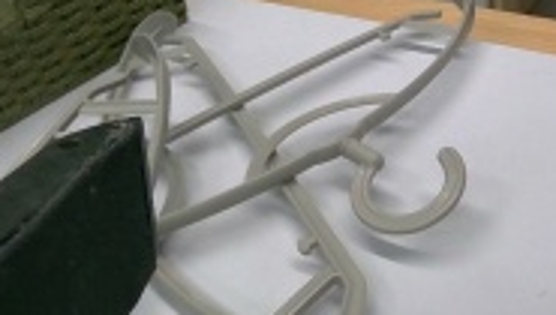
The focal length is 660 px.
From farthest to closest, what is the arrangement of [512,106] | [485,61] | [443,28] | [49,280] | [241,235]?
1. [443,28]
2. [485,61]
3. [512,106]
4. [241,235]
5. [49,280]

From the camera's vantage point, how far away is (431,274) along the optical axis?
329 mm

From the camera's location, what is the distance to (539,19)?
52.2 cm

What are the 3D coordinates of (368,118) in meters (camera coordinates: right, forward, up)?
(0.058, 0.410, 0.025)

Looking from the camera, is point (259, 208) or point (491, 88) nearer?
point (259, 208)

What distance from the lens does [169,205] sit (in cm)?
40.8

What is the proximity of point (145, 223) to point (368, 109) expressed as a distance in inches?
14.77

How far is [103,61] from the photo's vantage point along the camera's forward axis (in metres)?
0.568

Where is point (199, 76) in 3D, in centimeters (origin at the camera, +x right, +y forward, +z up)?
(-6.0, 53.7, 6.6)

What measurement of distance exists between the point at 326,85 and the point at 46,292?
16.69 inches

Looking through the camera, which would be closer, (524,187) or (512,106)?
(524,187)

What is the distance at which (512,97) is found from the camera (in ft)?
1.414

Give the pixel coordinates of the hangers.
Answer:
(281, 160)

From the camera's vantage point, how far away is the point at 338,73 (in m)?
0.502

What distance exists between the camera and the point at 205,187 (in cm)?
42.3

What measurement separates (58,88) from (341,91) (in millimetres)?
225

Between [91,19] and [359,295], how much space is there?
350 mm

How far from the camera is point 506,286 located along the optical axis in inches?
12.27
